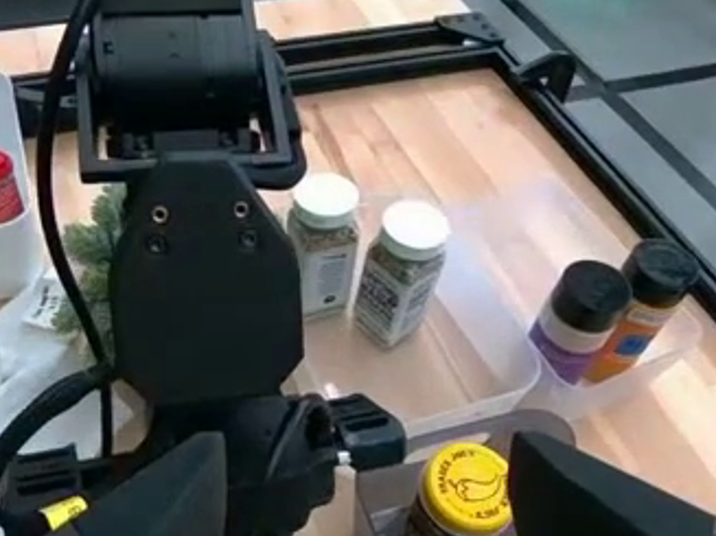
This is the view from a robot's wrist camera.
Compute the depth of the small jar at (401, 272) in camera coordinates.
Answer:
Approximately 48.1 centimetres.
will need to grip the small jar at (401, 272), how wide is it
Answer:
Approximately 5.1 centimetres.
